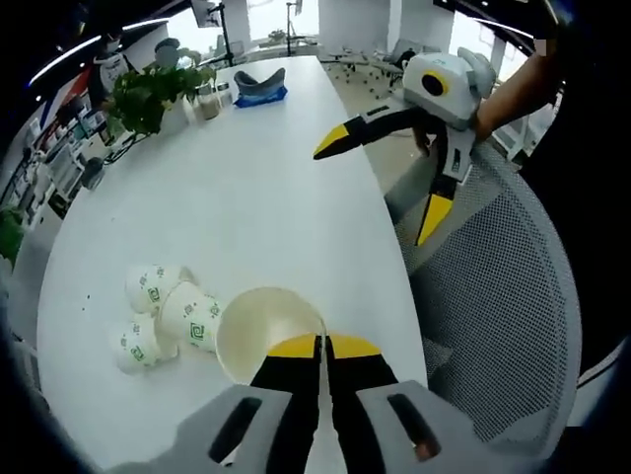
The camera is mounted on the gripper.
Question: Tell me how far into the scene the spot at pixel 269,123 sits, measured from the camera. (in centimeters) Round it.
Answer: About 47cm.

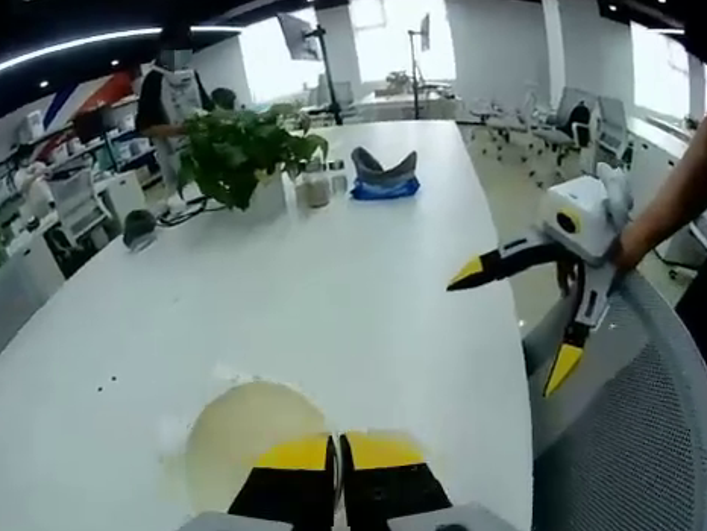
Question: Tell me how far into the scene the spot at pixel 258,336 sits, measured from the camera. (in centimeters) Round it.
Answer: About 46cm.

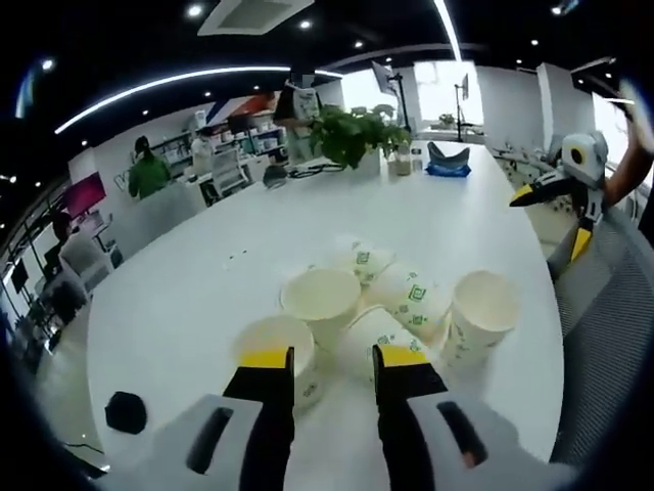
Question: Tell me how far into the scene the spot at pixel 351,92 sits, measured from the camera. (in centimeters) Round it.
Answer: About 486cm.

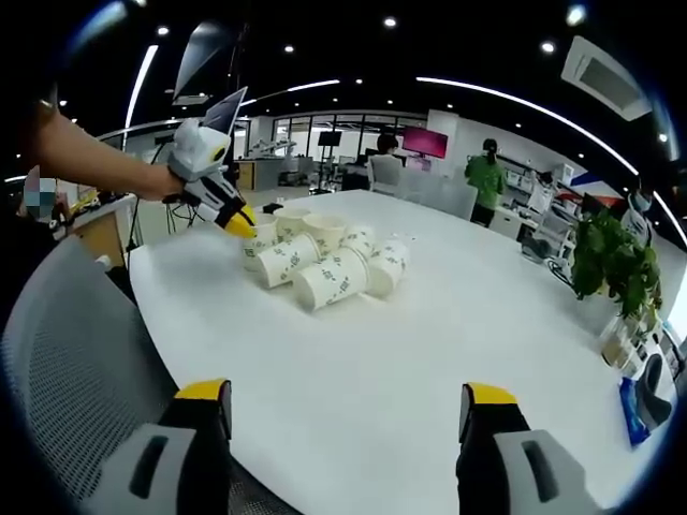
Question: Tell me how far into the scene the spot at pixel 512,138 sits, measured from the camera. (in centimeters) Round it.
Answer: About 306cm.

